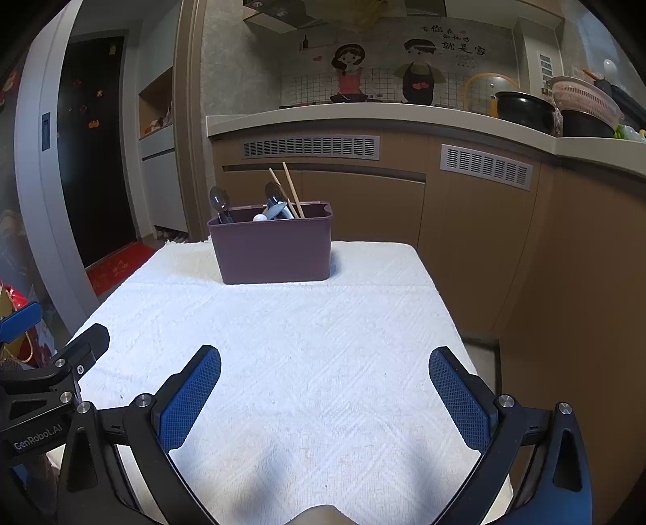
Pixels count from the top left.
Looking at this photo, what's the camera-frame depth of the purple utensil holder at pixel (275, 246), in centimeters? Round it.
36 cm.
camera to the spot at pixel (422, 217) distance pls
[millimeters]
740 mm.
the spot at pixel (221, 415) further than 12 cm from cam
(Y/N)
Y.
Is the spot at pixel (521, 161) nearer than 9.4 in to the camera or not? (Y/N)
N.
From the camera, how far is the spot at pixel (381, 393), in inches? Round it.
9 in.
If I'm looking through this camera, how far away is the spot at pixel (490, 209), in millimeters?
614 mm.
